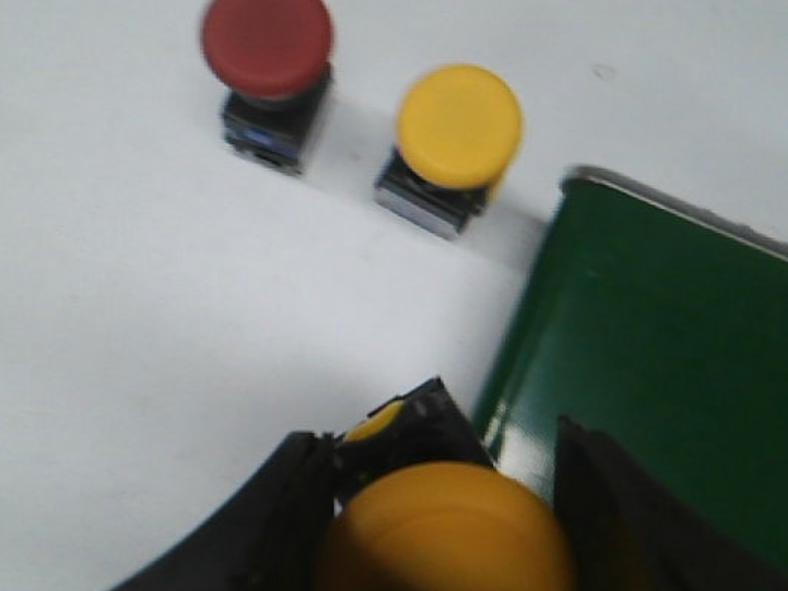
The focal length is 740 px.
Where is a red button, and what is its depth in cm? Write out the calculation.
Pixel: (268, 33)
Edge pixels: (202, 42), (331, 42)
Span in the image = 331 - 202 = 129 px
Physical span ≈ 3.7 cm
Distance = focal length · physical span / span in the image = 740 · 3.7 / 129 = 21.2 cm
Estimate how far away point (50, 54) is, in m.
0.281
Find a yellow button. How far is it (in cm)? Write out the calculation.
Pixel: (459, 121)
Edge pixels: (397, 127), (521, 127)
Span in the image = 521 - 397 = 124 px
Physical span ≈ 3.7 cm
Distance = focal length · physical span / span in the image = 740 · 3.7 / 124 = 22.1 cm
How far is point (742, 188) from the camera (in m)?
0.308
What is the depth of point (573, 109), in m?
0.304
